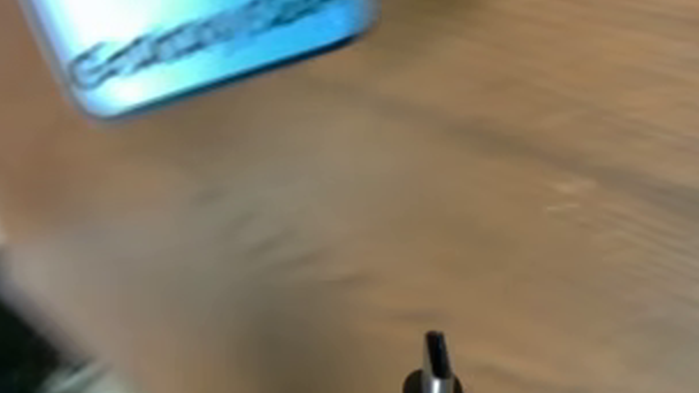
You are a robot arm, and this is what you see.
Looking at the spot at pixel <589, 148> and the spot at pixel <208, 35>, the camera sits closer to the spot at pixel <208, 35>.
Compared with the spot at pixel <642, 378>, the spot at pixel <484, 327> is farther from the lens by 5.3 centimeters.
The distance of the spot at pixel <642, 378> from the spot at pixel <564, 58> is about 11.2 centimeters.
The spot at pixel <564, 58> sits 22.9 centimeters from the camera.
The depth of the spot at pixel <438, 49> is 26.9 centimeters.
